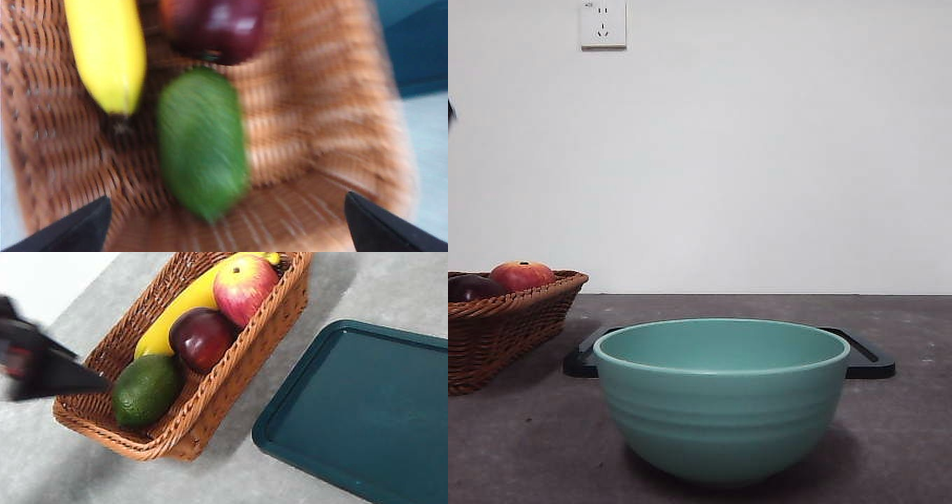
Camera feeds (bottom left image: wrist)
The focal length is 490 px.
**Question:** gripper aperture needed for the avocado at <146, 390>? In m, please.
**Answer:** 0.067

**Question:** What's the range from the camera to the avocado at <146, 390>? In m, please.
**Answer:** 0.495

